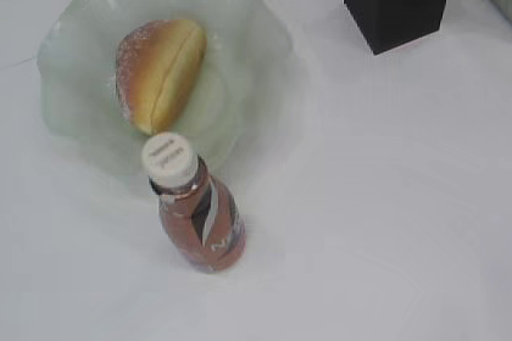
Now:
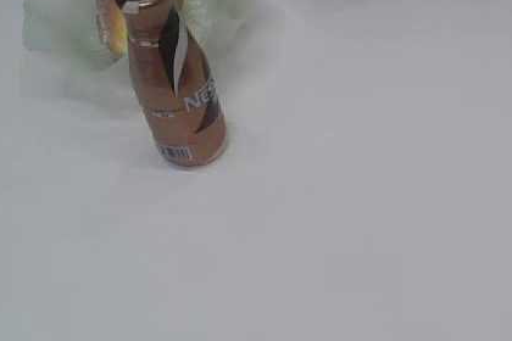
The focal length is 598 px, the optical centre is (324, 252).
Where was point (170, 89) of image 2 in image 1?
[198, 241]
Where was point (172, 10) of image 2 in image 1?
[206, 192]
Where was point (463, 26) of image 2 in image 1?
[489, 120]
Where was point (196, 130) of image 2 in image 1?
[220, 257]
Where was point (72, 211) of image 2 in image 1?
[101, 309]
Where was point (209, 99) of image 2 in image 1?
[233, 236]
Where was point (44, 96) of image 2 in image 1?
[64, 155]
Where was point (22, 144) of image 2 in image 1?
[47, 217]
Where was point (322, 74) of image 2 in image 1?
[342, 166]
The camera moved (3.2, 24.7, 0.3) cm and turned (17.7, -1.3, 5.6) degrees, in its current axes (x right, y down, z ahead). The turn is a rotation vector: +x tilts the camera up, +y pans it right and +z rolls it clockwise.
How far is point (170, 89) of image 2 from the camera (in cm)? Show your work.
Same point in image 1: (198, 241)
Lens distortion: small
With the camera's turn undone = (198, 241) rotated by (-17.7, 1.3, -5.6) degrees = (216, 443)
Disparity in y = 443 - 89 = 354 px
Pixels from centre = 443 - 252 = 191 px
Depth = (focal length * move down - pixels from centre * move ahead) / disparity = (598 * 24.7 - 191 * 0.3) / 354 = (14770.6 - 57.3) / 354 = 14713.3 / 354 = 41.6 cm
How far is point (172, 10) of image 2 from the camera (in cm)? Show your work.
Same point in image 1: (206, 192)
Lens distortion: small
With the camera's turn undone = (206, 192) rotated by (-17.7, 1.3, -5.6) degrees = (222, 390)
Disparity in y = 390 - 10 = 380 px
Pixels from centre = 390 - 252 = 138 px
Depth = (focal length * move down - pixels from centre * move ahead) / disparity = (598 * 24.7 - 138 * 0.3) / 380 = (14770.6 - 41.4) / 380 = 14729.2 / 380 = 38.8 cm
